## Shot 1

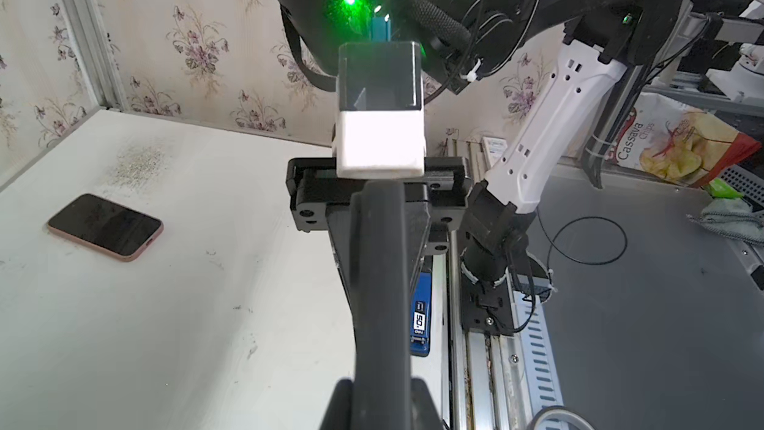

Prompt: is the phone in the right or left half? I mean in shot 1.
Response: Left

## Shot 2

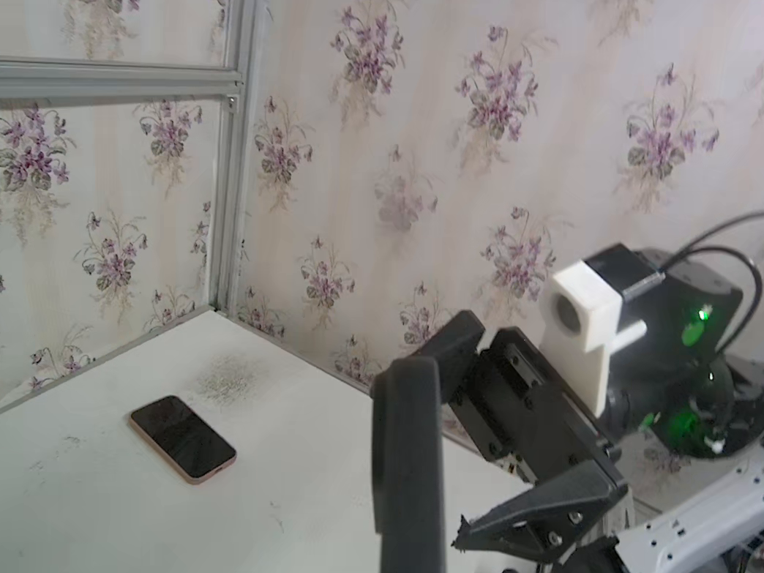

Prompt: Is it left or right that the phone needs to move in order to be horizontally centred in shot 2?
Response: Right

